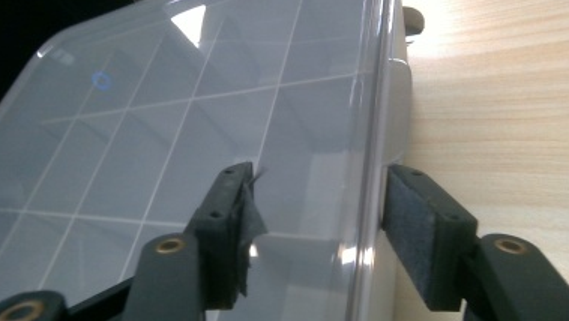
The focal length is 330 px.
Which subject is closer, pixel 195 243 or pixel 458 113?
pixel 195 243

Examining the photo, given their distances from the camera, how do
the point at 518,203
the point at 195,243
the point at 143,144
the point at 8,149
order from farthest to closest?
the point at 8,149
the point at 143,144
the point at 518,203
the point at 195,243

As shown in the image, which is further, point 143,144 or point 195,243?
point 143,144

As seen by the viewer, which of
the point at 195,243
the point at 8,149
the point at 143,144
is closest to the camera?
the point at 195,243

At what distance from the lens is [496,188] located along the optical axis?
166mm

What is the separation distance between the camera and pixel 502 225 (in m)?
0.16

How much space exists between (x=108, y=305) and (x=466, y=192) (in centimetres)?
17.0

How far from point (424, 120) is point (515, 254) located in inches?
5.88

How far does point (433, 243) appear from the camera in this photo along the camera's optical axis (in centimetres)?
7.2

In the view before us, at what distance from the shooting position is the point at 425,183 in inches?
3.39

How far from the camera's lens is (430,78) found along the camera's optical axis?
214mm

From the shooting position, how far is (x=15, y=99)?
29.8cm

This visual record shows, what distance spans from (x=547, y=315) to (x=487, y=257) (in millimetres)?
15

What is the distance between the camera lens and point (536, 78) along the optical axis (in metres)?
0.18

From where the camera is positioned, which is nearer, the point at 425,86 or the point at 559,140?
the point at 559,140

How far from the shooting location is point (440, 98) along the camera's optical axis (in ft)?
0.67

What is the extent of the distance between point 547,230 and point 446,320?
63 mm

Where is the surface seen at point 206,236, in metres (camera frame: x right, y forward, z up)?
(-0.018, 0.074, -0.017)

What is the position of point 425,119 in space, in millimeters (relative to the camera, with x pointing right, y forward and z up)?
(88, 201, 26)

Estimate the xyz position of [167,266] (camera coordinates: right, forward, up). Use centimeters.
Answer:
(-2.3, 6.3, -2.0)

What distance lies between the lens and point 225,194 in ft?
0.28

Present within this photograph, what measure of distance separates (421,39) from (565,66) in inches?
3.38

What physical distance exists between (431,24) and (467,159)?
11.2 cm
